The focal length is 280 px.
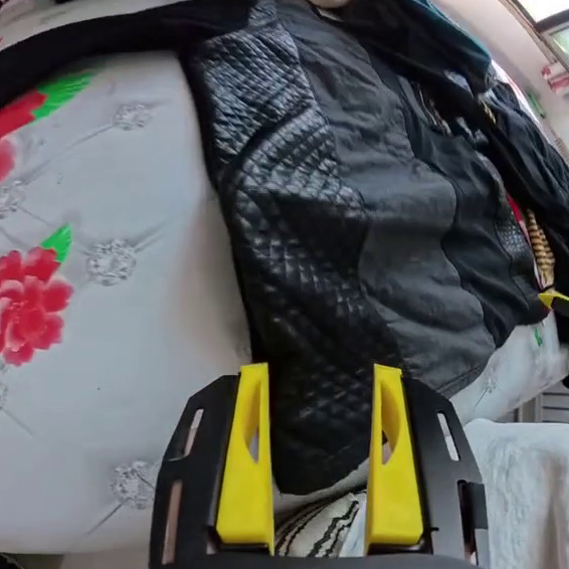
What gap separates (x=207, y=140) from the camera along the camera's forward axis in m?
0.239

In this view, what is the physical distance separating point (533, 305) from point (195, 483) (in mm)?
509

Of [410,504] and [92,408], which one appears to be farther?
[92,408]

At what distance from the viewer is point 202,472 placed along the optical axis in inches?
2.59

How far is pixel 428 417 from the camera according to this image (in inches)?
3.05

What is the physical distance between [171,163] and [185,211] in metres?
0.049

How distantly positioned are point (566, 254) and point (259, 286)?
0.670m

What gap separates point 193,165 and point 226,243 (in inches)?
3.07

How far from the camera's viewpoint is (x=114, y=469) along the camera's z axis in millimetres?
137

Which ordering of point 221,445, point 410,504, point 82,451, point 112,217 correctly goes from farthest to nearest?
point 112,217 → point 82,451 → point 221,445 → point 410,504

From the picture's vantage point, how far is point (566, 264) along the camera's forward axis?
0.428 m

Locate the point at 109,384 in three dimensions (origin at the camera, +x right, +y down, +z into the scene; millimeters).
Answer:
(-116, 56, 157)

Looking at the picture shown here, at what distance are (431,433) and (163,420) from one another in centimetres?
16.2

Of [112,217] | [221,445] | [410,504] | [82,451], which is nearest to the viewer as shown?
[410,504]

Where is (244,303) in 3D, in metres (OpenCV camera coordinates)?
(-0.030, 0.013, 0.210)

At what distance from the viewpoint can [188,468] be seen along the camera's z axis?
0.067 metres

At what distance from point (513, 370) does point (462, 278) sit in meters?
0.176

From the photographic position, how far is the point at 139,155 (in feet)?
0.707

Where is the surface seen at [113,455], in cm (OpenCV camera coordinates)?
(-11.6, 9.9, 14.1)

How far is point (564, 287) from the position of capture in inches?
17.40

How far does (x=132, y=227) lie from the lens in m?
0.197

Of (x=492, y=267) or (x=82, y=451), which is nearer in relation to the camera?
(x=82, y=451)
